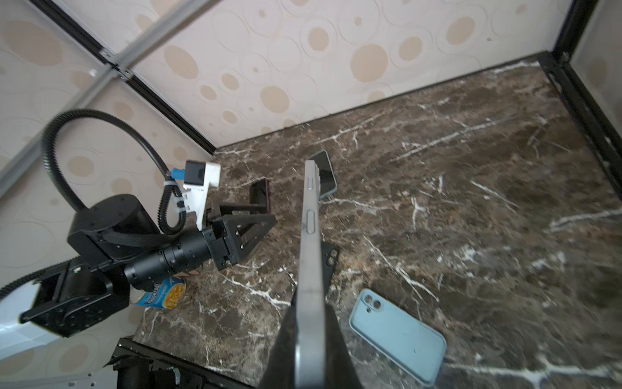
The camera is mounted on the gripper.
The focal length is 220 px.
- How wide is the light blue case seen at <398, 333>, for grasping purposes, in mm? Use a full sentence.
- Side to side, the width of the light blue case seen at <398, 333> is about 76 millimeters.
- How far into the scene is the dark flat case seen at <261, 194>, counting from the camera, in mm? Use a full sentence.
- The dark flat case seen at <261, 194> appears at a camera distance of 703 millimeters.
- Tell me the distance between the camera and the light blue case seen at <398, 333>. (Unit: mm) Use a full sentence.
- In this image, the depth of the light blue case seen at <398, 333> is roughly 375 millimeters.
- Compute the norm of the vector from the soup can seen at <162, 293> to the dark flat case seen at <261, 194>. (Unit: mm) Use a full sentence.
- The vector from the soup can seen at <162, 293> to the dark flat case seen at <261, 194> has a length of 370 millimeters.
